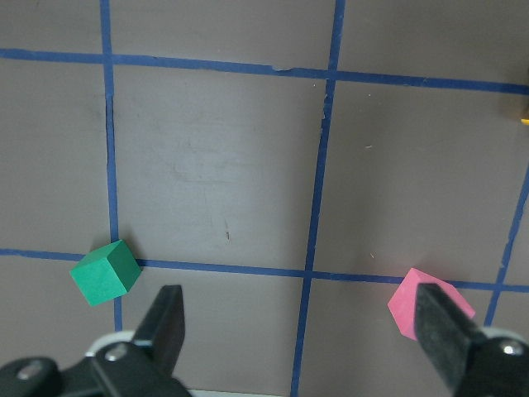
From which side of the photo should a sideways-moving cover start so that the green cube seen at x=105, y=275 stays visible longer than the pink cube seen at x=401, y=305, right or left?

right

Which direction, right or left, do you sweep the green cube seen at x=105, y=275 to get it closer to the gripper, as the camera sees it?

right

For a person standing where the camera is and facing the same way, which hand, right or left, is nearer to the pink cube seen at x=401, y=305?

right

